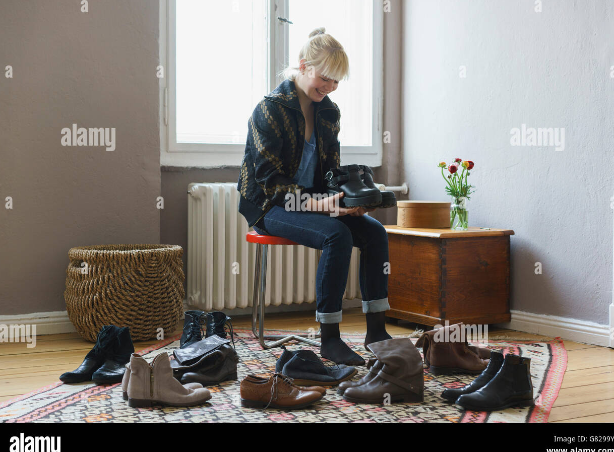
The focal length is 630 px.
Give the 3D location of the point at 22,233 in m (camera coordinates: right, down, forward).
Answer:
(-1.16, 0.03, 2.58)

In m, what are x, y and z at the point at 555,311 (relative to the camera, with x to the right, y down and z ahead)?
(1.04, 0.36, 2.63)

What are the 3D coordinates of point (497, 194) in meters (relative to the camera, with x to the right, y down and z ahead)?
(0.87, -0.14, 2.88)

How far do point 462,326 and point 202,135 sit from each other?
1514 millimetres

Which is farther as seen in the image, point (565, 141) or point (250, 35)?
point (250, 35)

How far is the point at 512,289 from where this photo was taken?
2809 millimetres

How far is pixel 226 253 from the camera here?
2.90m

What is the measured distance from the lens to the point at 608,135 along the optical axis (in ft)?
7.88

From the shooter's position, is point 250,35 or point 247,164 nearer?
point 247,164

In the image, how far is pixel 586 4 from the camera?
247 centimetres

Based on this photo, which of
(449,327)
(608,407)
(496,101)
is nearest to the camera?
(608,407)

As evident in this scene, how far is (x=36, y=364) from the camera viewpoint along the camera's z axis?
2.17 meters

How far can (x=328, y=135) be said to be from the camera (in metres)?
2.40

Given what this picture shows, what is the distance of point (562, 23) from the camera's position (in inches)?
101

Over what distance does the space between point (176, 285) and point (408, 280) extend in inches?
39.3

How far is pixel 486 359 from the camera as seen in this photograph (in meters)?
2.11

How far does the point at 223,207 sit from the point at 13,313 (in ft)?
3.17

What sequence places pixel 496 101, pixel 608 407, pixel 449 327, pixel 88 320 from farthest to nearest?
pixel 496 101 → pixel 88 320 → pixel 449 327 → pixel 608 407

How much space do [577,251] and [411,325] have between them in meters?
0.79

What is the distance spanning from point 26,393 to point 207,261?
111 cm

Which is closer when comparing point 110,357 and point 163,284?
point 110,357

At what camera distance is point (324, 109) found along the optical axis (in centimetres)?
238

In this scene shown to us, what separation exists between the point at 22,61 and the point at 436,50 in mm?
1939
